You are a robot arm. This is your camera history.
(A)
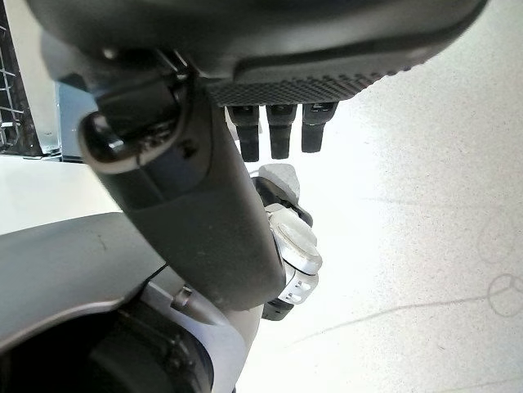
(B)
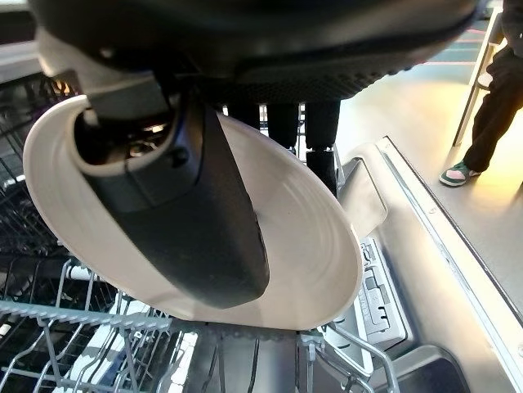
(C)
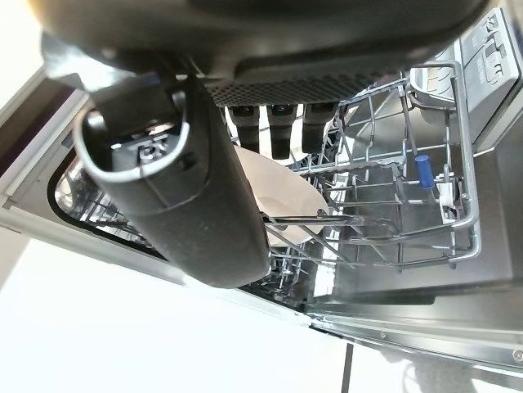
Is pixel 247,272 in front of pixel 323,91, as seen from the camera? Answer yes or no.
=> no
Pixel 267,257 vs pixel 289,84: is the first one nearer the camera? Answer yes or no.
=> no
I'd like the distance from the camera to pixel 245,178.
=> about 7.4 cm
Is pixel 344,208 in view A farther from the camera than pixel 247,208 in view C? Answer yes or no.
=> yes
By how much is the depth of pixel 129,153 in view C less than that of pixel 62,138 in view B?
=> 4.9 cm
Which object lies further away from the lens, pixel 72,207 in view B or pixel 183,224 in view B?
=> pixel 72,207 in view B
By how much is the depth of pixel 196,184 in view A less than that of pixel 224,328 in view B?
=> 14.0 cm
